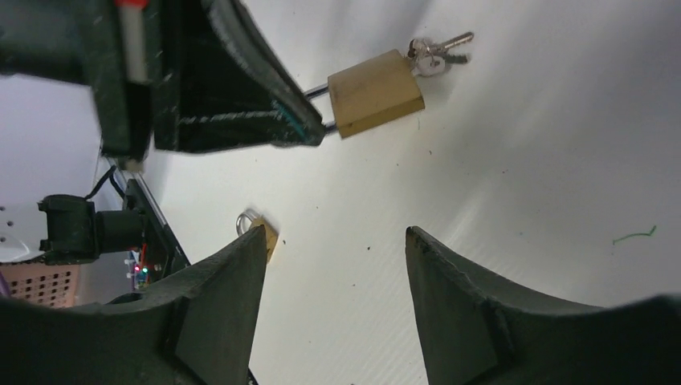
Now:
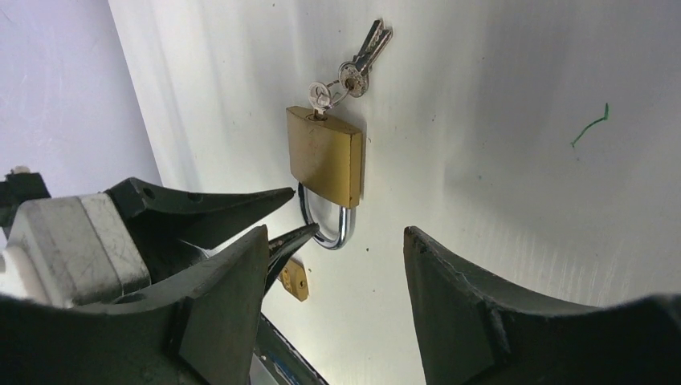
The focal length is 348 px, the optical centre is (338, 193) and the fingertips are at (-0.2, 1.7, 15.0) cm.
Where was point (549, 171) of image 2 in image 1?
[583, 252]
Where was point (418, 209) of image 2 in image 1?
[436, 219]
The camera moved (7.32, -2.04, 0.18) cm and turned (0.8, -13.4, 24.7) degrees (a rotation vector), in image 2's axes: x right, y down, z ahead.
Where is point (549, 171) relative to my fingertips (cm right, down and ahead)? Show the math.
Match in image 1: (583, 252)
Lens distortion: small
Corrected for the turn = (583, 252) rotated by (-0.8, 13.4, -24.7) degrees = (734, 118)
Shift in x = 734 - 549 = 185 px
Pixels from centre = 734 - 338 = 396 px
Depth = (focal length * move right - pixels from centre * move ahead) / shift = (348 * 7.32 - 396 * 0.18) / 185 = (2547.36 - 71.28) / 185 = 2476.08 / 185 = 13.4 cm
Right of the camera = (x - centre x) * depth / focal length = (549 - 338) * 13.4 / 348 = 8.1 cm
Down from the camera = (y - centre y) * depth / focal length = (171 - 193) * 13.4 / 348 = -0.8 cm
From the fingertips = (right, down, depth) - fingertips = (8.1, -0.8, 13.4) - (-0.2, 1.7, 15.0) = (8.3, -2.5, -1.6) cm
Between the fingers? no
